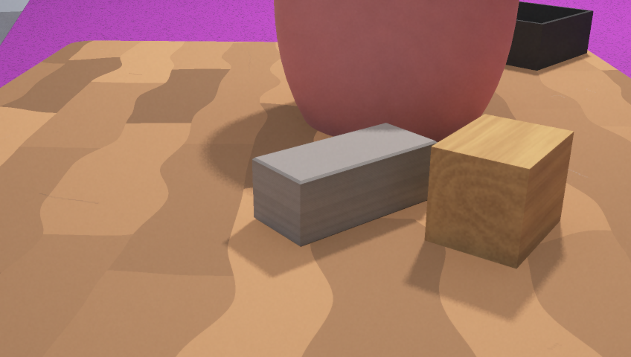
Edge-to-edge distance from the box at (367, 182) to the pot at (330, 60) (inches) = 1.2
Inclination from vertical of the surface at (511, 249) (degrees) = 0
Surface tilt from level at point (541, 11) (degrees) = 90
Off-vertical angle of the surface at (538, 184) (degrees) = 0
